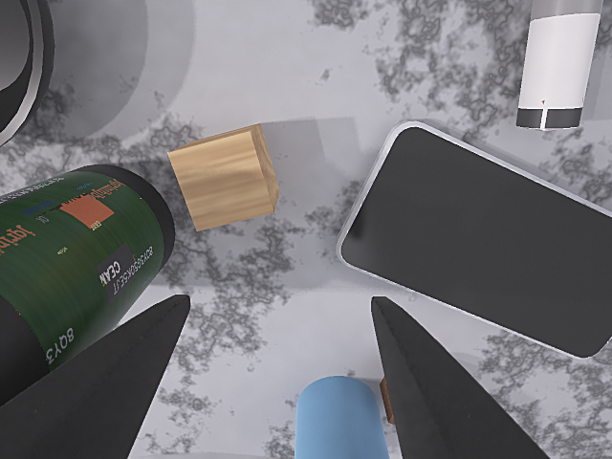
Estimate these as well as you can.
Query: does the battery at x=557, y=63 sit closer to the lens than point x=579, y=187 does
(Y/N)
Result: Y
Query: Find which of the cube at x=227, y=177 and the phone at x=484, y=240 lies farther from the camera.
Result: the phone
Query: Measured from the camera, is point x=414, y=22 farther than point x=157, y=440? (Y/N)
Result: N
Query: Can you measure the battery at x=557, y=63 to the phone at x=484, y=240? Roughly is fine. Write numbers in words.
Result: seven centimetres
Query: Work out how far point x=258, y=403 is from the camera's viewpoint. Roughly is fine. Write numbers in words.
Result: twenty-one centimetres
Query: Give me the range from the camera to point x=277, y=5. Roughly is fine. Write numbers in words.
Result: fifteen centimetres
Query: Is point x=241, y=78 nearer the camera than point x=208, y=319, or is it the reverse?
Result: point x=241, y=78
